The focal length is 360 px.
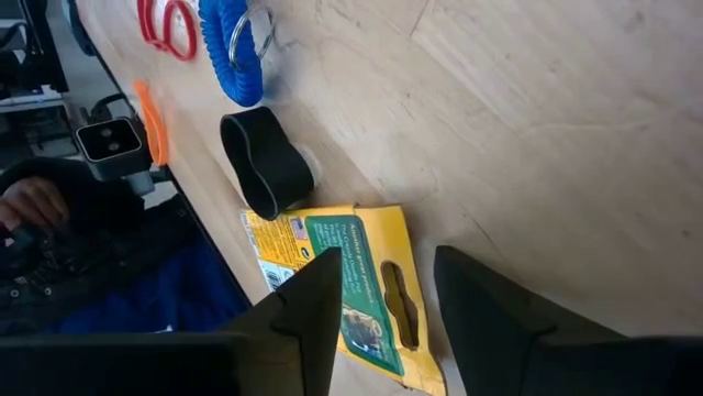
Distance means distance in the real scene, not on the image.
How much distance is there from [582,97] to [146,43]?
269mm

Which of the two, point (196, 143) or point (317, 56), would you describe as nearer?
point (317, 56)

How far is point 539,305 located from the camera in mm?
67

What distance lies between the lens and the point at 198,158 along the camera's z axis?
0.799ft

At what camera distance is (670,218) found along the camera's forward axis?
6.2 cm

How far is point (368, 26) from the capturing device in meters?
0.096

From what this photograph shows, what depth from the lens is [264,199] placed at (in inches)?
5.91

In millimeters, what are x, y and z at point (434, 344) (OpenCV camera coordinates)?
(28, 50, 121)

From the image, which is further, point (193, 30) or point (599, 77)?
point (193, 30)

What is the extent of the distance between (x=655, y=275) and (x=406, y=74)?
69 mm

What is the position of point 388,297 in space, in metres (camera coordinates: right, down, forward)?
(0.012, 0.033, 0.119)

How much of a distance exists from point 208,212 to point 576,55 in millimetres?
259

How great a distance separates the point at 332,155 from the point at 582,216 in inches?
3.17

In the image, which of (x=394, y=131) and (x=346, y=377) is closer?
(x=394, y=131)

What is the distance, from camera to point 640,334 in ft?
0.235

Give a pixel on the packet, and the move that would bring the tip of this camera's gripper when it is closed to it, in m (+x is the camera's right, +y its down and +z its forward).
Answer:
(352, 287), offset (-0.011, 0.014, 0.022)

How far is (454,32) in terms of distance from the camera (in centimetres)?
7.9

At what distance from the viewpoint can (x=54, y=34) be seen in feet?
1.965
